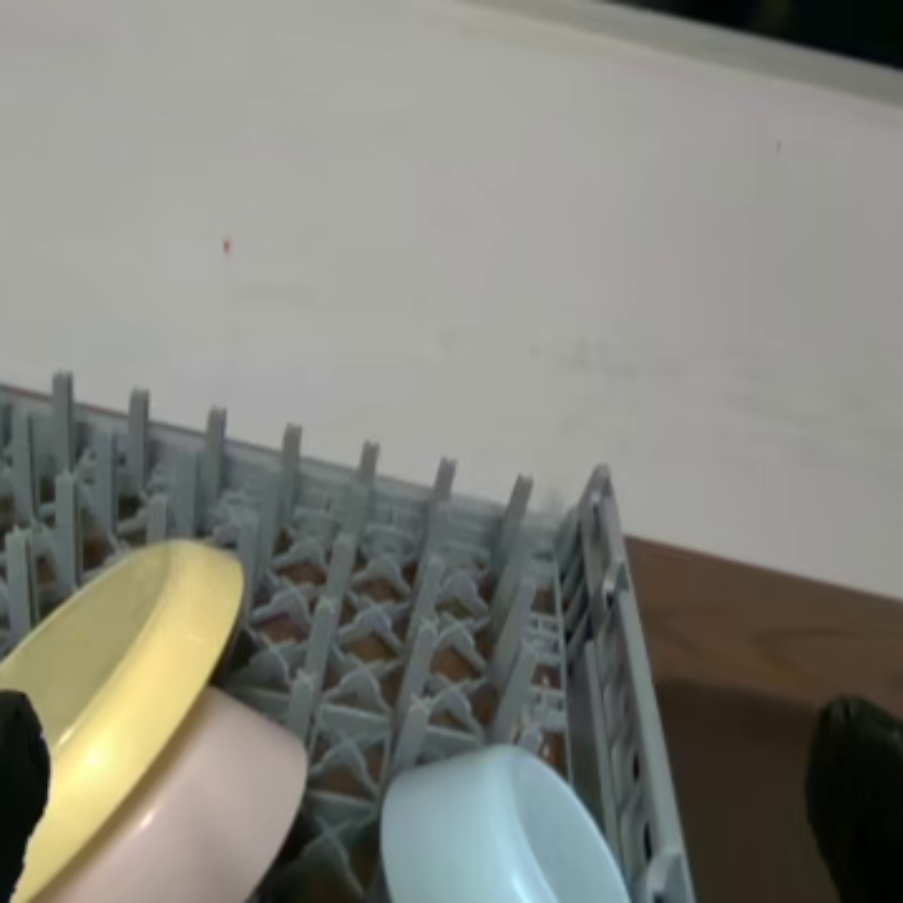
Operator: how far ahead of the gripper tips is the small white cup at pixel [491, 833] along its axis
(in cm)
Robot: Only counting the approach direction, the small white cup at pixel [491, 833] is forward of the fingertip plane by 13.0cm.
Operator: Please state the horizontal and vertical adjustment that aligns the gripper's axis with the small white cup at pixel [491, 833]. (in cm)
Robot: To point right at the small white cup at pixel [491, 833], I need to shift 2.8cm to the right and 17.6cm down.
